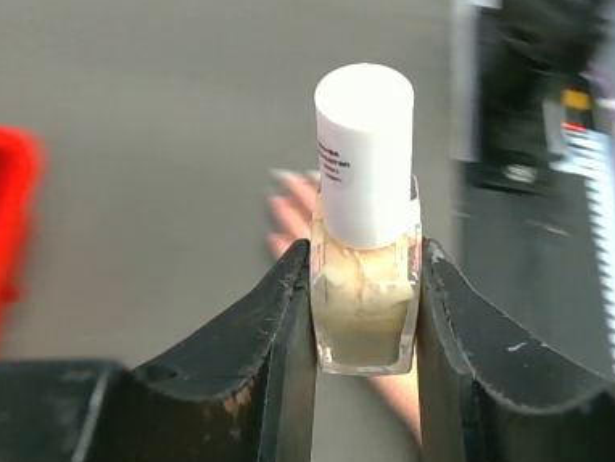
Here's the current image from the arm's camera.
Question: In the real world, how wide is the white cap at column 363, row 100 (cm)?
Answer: 1.5 centimeters

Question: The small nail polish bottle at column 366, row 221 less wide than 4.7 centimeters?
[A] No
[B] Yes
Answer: B

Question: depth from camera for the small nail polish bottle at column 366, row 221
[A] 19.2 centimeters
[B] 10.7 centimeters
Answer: B

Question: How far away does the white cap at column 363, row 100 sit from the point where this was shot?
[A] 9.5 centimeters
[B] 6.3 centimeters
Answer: A

